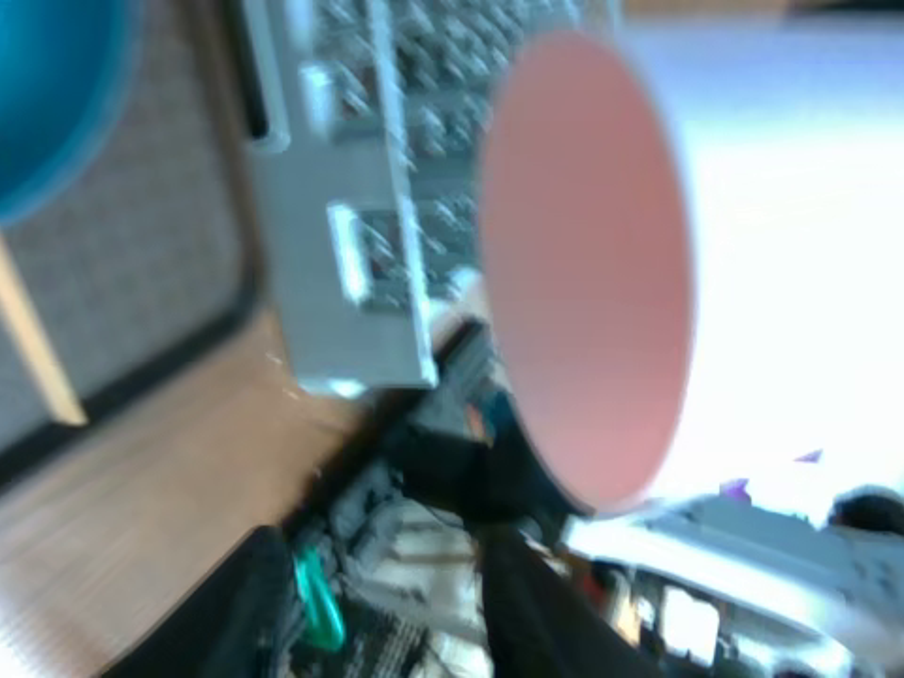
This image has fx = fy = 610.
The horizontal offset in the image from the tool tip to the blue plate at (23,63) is one hundred twenty-nine millimetres to the left.
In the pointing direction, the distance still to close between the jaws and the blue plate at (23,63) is one hundred seventy-three millimetres.
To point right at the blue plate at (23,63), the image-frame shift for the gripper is up.
